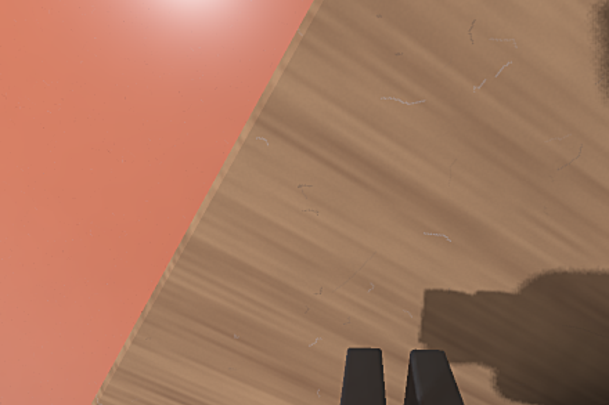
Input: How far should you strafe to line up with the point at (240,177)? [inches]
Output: 1.6 in to the left
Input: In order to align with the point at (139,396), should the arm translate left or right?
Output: Left
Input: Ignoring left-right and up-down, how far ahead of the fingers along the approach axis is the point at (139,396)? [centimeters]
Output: 3.0 cm
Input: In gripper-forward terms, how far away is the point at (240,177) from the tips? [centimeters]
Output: 2.9 cm
